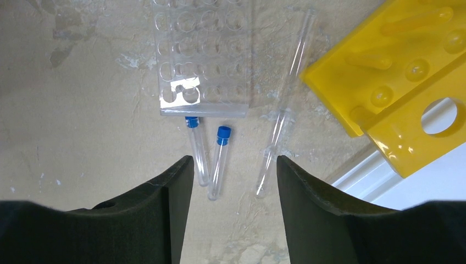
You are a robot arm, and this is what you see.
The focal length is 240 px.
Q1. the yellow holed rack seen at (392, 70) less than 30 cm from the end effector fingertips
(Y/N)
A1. Y

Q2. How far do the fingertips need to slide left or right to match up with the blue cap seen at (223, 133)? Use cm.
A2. left 1

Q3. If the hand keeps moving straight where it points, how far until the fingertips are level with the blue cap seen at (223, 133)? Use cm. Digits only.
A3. 7

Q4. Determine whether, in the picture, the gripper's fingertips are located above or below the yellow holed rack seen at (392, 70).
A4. below

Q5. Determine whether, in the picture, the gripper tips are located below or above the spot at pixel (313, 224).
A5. above

